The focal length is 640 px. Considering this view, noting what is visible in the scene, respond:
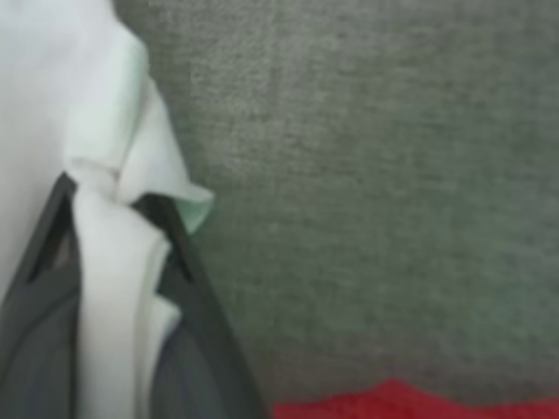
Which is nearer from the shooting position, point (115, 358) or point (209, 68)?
point (115, 358)

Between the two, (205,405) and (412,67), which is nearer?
(205,405)

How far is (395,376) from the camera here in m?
0.11

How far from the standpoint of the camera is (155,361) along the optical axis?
7.3 cm

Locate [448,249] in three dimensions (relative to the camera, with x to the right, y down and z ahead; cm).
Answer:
(2.5, 0.6, 11.0)

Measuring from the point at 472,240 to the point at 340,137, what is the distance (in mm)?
25

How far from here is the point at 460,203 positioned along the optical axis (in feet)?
0.36

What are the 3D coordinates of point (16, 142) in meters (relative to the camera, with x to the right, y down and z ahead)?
(-0.039, -0.010, 0.090)

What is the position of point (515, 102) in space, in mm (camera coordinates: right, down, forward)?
(35, -17, 109)

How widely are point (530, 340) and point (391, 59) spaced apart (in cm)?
4.8

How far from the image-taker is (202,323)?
0.245ft

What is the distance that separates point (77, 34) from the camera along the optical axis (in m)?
0.09

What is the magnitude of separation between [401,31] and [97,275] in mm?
63

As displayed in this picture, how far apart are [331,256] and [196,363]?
4.3 centimetres

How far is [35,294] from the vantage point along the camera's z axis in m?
0.07

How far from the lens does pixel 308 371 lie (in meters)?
0.11

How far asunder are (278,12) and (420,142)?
3.0 cm

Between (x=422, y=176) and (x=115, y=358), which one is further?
(x=422, y=176)

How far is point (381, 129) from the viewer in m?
0.11

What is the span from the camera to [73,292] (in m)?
0.07

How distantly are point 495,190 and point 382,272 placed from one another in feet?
0.07
